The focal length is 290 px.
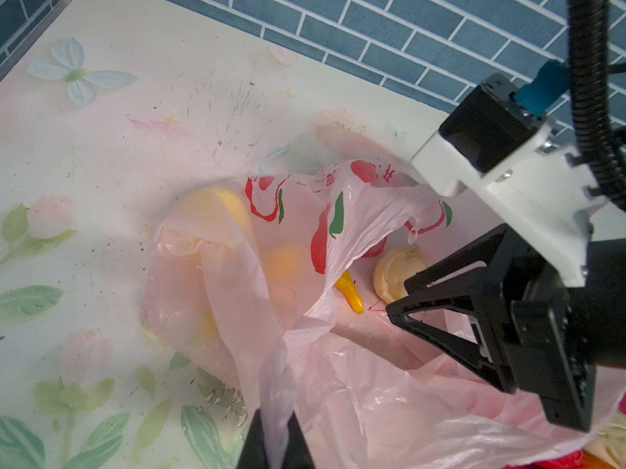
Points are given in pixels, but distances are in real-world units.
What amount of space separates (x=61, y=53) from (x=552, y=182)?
510mm

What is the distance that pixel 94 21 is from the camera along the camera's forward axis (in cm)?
39.4

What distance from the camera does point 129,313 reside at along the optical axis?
241 mm

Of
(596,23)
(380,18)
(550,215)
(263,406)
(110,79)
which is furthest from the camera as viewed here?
(380,18)

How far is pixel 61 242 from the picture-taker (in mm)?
244

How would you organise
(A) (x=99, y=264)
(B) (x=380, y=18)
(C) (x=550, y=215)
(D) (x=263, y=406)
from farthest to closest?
(B) (x=380, y=18) > (A) (x=99, y=264) > (C) (x=550, y=215) > (D) (x=263, y=406)

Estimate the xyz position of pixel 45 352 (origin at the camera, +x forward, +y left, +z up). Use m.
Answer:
(0.203, 0.216, -0.088)

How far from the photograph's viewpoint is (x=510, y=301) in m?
0.14

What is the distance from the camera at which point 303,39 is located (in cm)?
56.2

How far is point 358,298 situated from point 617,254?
0.683 feet

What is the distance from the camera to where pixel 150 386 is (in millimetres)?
223

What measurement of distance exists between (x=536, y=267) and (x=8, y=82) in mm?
505

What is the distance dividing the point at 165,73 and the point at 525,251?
45.1 cm

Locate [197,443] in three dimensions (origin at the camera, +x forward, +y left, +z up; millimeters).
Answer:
(218, 95, -158)

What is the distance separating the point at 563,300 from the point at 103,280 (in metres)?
0.32

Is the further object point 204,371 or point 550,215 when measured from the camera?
point 204,371

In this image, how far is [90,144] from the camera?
0.30 m

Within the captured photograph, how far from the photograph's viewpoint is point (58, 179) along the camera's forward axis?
0.27m

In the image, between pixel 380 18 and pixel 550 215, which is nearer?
pixel 550 215

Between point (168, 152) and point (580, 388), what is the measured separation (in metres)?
0.38

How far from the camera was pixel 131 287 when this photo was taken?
0.826 ft

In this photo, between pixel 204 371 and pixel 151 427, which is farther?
pixel 204 371

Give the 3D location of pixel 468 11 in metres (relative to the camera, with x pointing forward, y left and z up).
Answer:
(0.540, -0.248, 0.339)
